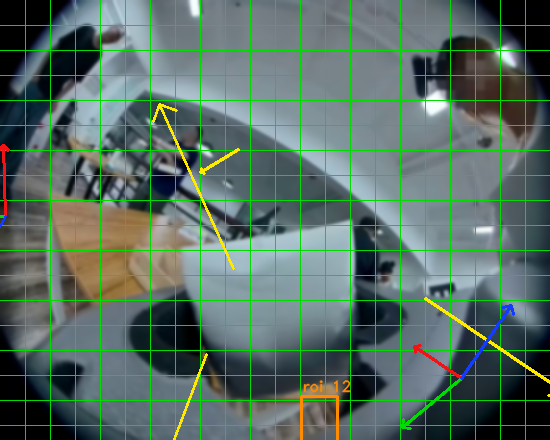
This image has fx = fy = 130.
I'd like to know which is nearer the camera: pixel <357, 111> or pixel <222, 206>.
pixel <357, 111>
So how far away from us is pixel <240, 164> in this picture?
5.49 meters
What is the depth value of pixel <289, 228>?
6.51 meters
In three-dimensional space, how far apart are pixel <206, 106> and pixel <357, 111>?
2.51 meters
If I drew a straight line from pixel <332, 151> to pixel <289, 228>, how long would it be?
5.03 meters
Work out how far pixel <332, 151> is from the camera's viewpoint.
1.69 meters
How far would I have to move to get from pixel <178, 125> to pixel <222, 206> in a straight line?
4.05 meters
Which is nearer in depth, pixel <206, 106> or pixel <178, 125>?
pixel <206, 106>
